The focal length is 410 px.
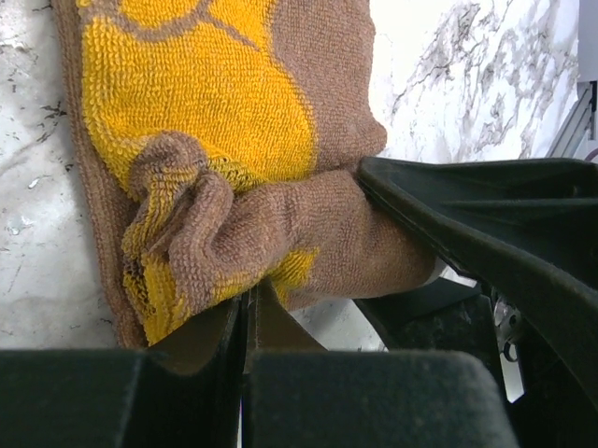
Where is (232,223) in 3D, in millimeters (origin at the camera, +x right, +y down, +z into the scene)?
(-19, 0, 115)

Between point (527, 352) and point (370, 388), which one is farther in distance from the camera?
point (527, 352)

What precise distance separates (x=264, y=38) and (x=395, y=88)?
110 mm

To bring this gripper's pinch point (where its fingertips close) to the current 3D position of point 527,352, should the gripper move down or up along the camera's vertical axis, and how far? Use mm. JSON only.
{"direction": "down", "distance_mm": 26}

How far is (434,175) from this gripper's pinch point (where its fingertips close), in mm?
81

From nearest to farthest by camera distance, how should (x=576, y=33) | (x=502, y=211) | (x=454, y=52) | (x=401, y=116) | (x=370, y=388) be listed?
(x=370, y=388) → (x=502, y=211) → (x=401, y=116) → (x=454, y=52) → (x=576, y=33)

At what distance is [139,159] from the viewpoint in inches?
4.28

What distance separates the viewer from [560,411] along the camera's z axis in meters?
0.13

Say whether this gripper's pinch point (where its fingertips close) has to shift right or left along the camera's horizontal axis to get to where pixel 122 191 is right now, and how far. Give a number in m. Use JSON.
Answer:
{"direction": "left", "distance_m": 0.032}

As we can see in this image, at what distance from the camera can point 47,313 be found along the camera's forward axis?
0.346 ft

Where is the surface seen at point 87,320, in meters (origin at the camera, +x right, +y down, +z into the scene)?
(-0.063, 0.029, 0.114)

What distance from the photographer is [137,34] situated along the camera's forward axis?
0.339 ft

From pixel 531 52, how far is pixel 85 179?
422 mm

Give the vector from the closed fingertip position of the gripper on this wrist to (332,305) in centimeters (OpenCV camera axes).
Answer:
(3.6, 2.1, 5.9)

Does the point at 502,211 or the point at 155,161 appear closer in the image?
the point at 155,161

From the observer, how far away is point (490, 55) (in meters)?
0.32

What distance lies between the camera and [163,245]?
10.8 cm

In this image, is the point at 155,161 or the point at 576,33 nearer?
the point at 155,161

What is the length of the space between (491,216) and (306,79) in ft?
0.26

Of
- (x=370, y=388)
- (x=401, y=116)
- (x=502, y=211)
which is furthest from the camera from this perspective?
(x=401, y=116)

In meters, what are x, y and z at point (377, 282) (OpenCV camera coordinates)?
(0.029, 0.022, 0.154)

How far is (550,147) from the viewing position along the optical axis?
0.50m

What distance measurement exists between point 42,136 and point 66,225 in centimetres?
2.4

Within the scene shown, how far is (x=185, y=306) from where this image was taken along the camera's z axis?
0.325 ft

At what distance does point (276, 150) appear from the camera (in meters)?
0.14

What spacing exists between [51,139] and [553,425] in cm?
16.9
